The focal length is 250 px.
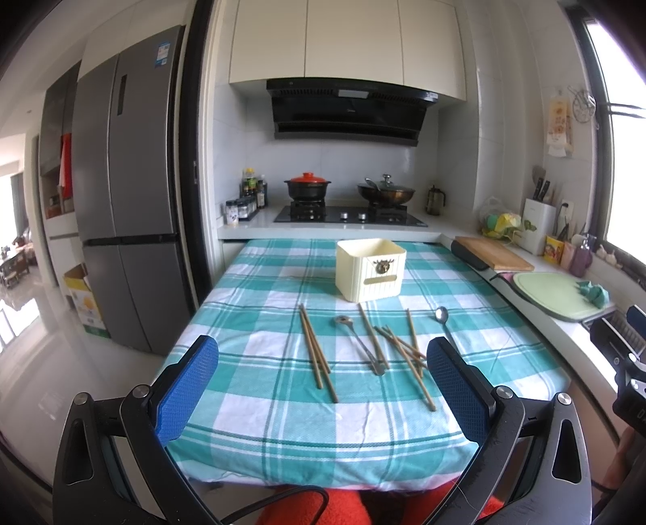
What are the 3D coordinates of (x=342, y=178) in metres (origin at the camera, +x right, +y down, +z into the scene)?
(0.136, -0.574, 1.527)

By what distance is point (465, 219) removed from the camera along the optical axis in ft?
3.898

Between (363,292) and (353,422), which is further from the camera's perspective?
(363,292)

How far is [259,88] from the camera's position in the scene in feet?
3.541

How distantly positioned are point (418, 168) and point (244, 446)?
67.10 inches

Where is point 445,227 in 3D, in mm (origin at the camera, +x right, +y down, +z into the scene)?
(649, -212, 1179)

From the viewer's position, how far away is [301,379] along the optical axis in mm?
393

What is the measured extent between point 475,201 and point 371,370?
111.5 centimetres

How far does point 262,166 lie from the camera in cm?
148.1

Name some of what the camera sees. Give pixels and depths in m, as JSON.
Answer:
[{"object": "teal checked tablecloth", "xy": [263, 364], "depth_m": 0.423}, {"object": "cream utensil box", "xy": [370, 269], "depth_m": 0.597}, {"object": "fridge", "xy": [129, 194], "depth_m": 0.905}]

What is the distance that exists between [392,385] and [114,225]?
4.609 ft

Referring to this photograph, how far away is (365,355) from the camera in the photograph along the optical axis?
0.450 meters

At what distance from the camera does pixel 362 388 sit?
376 mm

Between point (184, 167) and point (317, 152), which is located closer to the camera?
point (184, 167)

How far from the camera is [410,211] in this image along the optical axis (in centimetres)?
152.8

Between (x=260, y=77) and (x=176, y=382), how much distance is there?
4.374ft

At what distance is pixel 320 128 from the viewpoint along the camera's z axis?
51.53 inches

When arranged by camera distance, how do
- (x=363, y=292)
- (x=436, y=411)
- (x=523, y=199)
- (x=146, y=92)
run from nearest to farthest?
1. (x=436, y=411)
2. (x=363, y=292)
3. (x=146, y=92)
4. (x=523, y=199)
